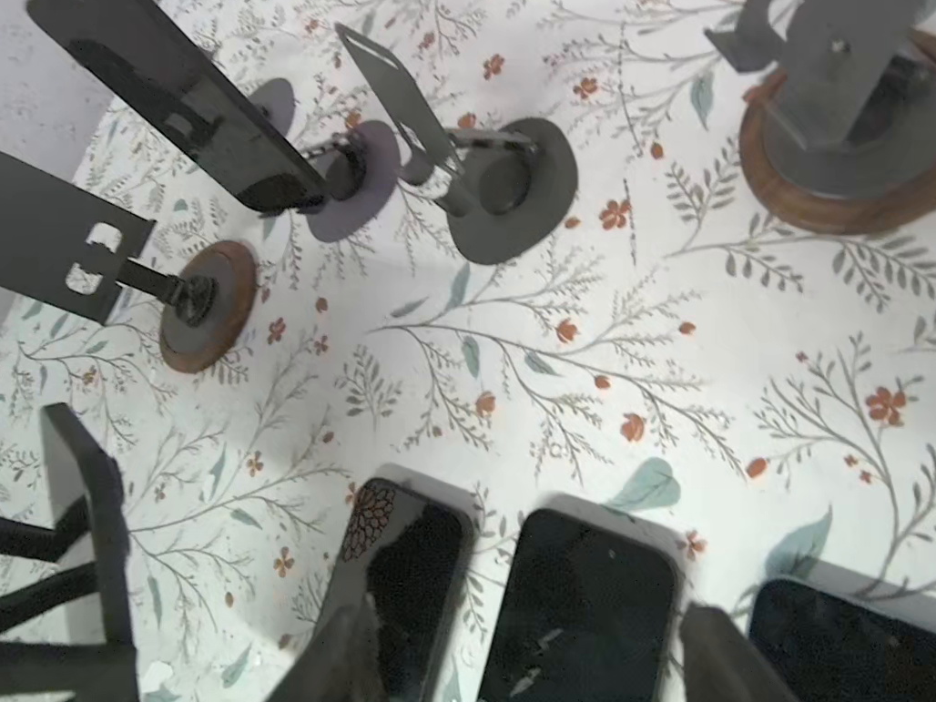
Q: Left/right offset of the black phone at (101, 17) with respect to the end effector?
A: For the black phone at (101, 17): 18.9 centimetres to the left.
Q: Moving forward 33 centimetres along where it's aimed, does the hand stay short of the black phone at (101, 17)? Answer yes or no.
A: No
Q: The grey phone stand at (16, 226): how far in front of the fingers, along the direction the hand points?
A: Roughly 27.9 centimetres ahead of the tips.
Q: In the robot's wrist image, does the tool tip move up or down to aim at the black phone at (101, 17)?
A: Up in the wrist-cam view.
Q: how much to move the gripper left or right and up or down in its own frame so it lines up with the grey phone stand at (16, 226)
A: The alignment correction needed for the grey phone stand at (16, 226) in the tool frame is 29.9 centimetres to the left and 4.2 centimetres down.
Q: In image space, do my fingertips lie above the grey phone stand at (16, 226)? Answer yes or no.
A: No.
